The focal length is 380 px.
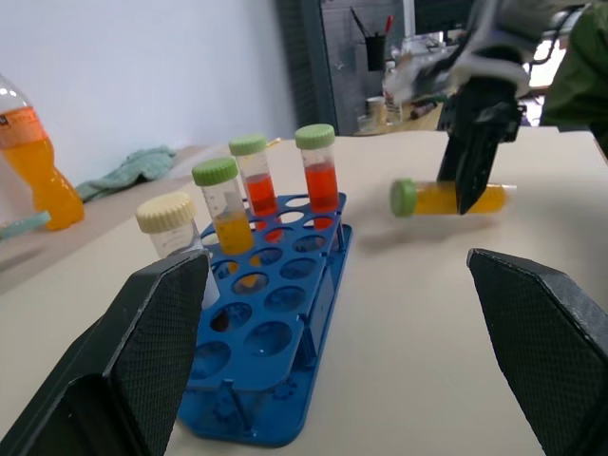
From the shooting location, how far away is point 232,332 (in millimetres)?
221

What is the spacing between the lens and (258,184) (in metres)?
0.36

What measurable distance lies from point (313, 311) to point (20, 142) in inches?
20.27

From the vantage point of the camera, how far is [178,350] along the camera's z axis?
7.9cm

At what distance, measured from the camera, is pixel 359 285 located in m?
0.31

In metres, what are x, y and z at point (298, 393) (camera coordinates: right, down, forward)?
(-0.004, 0.099, 0.224)

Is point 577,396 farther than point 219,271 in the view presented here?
No

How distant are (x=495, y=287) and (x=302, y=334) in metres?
0.15

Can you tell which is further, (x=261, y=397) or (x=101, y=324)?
(x=261, y=397)

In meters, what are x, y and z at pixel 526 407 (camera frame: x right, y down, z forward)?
(0.045, 0.037, 0.076)

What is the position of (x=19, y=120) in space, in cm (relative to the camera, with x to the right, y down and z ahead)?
(-39.3, -15.0, 51.0)

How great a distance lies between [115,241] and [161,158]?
0.31m

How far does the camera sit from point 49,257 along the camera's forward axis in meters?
0.48

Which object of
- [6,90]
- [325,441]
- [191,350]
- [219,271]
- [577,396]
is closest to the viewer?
[577,396]

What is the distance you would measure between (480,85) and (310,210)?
18.0 centimetres

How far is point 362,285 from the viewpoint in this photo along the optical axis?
1.028 ft

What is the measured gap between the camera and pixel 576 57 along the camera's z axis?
86.5cm

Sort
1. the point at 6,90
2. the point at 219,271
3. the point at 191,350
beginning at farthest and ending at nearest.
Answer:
1. the point at 6,90
2. the point at 219,271
3. the point at 191,350

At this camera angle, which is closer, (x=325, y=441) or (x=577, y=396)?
(x=577, y=396)

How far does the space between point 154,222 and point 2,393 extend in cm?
19.3

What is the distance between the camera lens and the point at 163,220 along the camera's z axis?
0.705 ft

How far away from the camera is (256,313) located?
0.764ft
